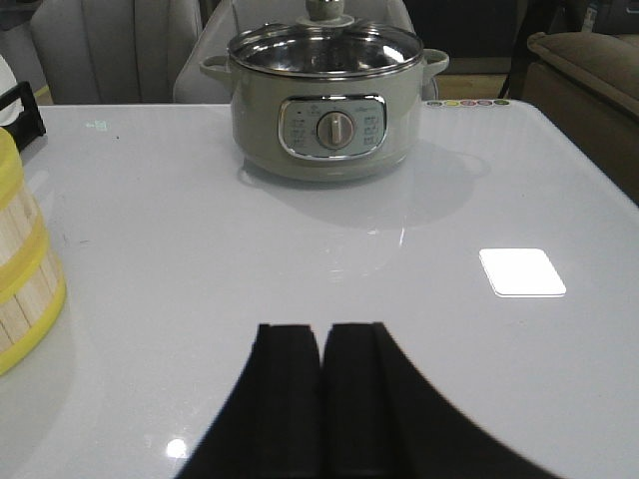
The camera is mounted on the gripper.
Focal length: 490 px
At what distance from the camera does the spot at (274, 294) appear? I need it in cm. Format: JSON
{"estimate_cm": 44.0}
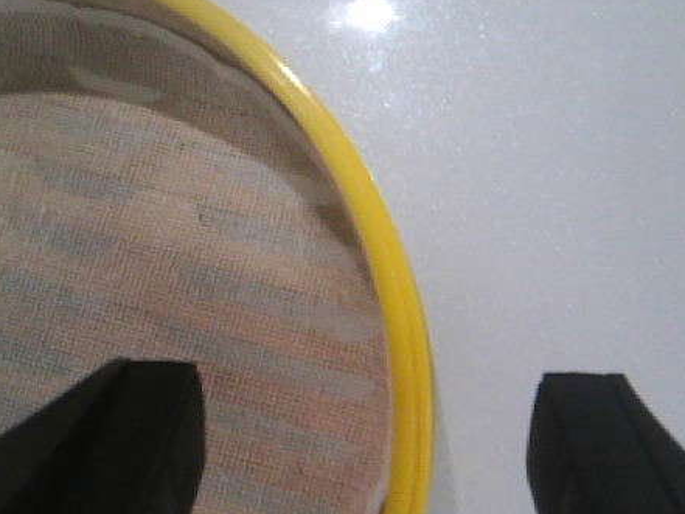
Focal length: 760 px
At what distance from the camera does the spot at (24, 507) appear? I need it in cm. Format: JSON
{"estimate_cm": 7.9}
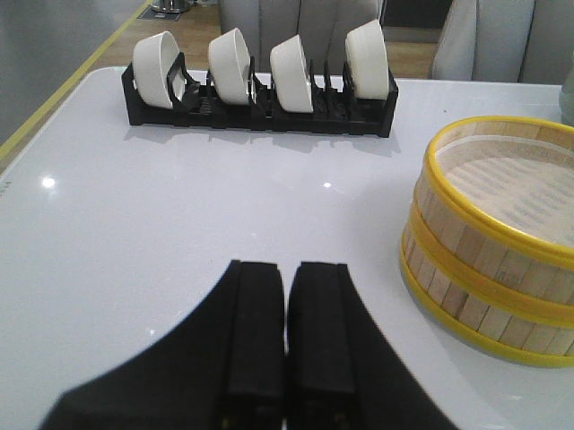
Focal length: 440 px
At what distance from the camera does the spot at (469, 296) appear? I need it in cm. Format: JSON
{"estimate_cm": 37.8}
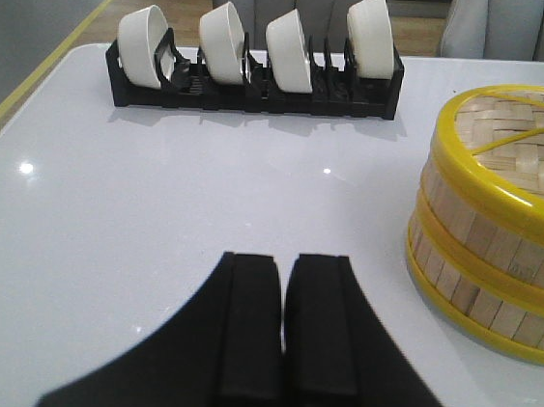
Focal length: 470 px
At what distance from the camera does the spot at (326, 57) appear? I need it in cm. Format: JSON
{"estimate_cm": 75.0}
